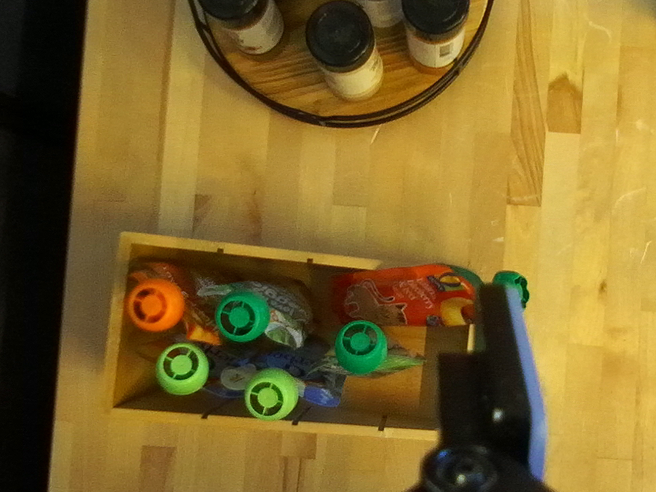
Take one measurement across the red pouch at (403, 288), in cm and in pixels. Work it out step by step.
Real span ~ 4.3 cm
Endpoints: (402, 267), (405, 325)
Span in pixels = sqrt((405 - 402)**2 + (325 - 267)**2) = 58 px
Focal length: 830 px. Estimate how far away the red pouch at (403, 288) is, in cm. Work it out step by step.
Distance = focal length * real span / span in pixels = 830 * 4.3 / 58 = 61.5 cm
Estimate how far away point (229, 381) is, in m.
0.533
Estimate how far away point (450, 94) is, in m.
0.675
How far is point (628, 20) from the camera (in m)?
0.674
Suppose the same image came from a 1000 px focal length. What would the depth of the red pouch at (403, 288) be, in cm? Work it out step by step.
Distance = focal length * real span / span in pixels = 1000 * 4.3 / 58 = 74.1 cm
